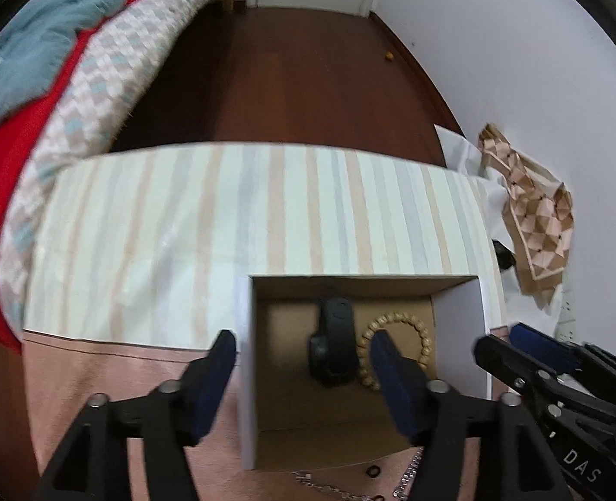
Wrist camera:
Query: Which has the lower depth value, point x=266, y=114 or point x=467, y=366?
Result: point x=467, y=366
Query: How much distance separates the camera from point x=504, y=338?
Result: roughly 0.231 meters
Query: Which is farther away in this picture, point x=142, y=403 or point x=478, y=154?
Result: point x=478, y=154
Query: Quick one: depth of point x=457, y=422?
Result: roughly 0.055 meters
